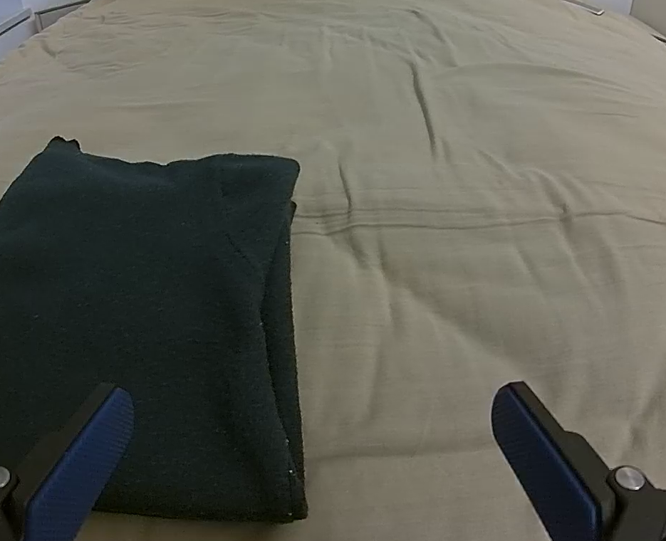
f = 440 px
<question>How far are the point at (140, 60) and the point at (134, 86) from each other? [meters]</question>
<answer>Close to 0.114 m.</answer>
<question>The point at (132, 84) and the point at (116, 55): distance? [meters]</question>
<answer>0.168 m or so.</answer>
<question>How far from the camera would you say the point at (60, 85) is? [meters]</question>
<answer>It's 0.555 m away.</answer>
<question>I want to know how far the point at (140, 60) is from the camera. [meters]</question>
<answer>Depth: 0.605 m.</answer>
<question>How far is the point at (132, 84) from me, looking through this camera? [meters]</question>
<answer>It's 0.540 m away.</answer>
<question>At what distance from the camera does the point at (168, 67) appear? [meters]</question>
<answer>About 0.570 m from the camera.</answer>
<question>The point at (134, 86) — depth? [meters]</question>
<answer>The depth is 0.533 m.</answer>
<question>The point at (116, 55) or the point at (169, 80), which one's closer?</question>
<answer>The closer one is the point at (169, 80).</answer>
